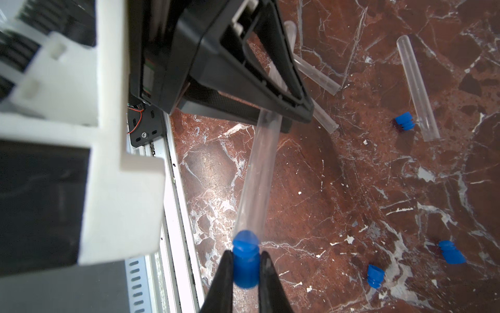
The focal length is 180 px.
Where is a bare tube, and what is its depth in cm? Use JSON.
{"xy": [429, 131], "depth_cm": 22.7}
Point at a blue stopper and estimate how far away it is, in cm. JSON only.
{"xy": [245, 241], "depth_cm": 8.8}
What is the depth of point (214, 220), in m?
0.279
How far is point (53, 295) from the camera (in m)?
0.321
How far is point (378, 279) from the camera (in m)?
0.208
